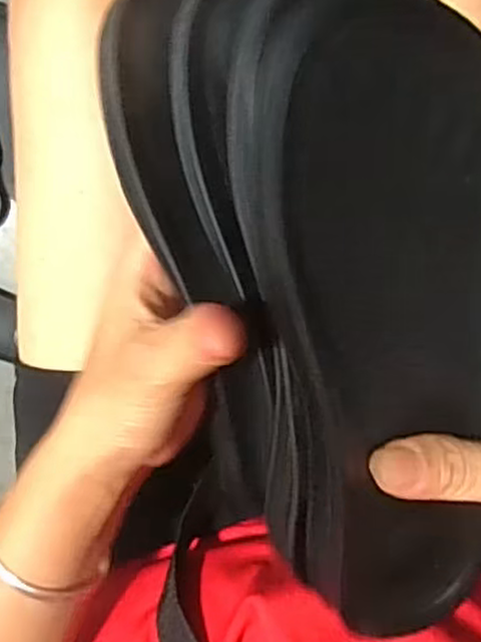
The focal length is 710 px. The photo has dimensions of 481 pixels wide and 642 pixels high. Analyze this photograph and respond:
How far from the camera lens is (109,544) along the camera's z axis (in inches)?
12.80

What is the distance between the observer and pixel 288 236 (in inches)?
8.17

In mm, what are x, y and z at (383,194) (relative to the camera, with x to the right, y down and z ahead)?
(43, -40, 222)

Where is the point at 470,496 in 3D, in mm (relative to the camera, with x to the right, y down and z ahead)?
(76, 58, 256)

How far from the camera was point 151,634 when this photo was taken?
34.4 cm

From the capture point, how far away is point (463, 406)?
0.261 metres

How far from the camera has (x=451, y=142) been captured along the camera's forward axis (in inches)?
8.91

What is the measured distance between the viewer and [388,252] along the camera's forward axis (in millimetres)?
230

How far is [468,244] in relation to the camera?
241 millimetres

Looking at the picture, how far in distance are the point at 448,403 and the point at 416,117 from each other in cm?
10.0

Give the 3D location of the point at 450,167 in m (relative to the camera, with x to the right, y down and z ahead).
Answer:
(0.065, -0.049, 0.229)

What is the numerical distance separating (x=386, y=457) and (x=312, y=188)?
0.097 m

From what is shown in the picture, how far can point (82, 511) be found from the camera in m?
0.299

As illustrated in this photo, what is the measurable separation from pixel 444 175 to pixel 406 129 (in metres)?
0.022

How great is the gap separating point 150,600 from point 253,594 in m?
0.055

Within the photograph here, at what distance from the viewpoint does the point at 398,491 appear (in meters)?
0.251
